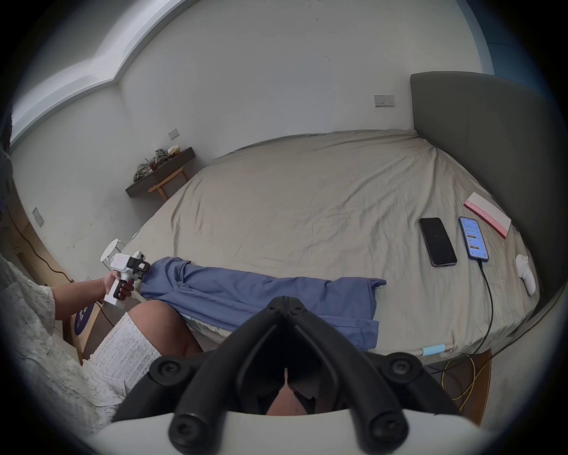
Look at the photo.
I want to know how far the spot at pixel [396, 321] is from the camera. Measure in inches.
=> Its depth is about 9.3 in.
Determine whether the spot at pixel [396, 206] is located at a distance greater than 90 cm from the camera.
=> No.
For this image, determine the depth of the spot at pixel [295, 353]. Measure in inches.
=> About 2.9 in from the camera.
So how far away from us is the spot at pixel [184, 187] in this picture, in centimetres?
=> Roughly 122.5 cm.
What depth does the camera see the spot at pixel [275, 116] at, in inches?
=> Looks like 50.1 in.
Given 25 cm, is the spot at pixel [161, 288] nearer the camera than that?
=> No.
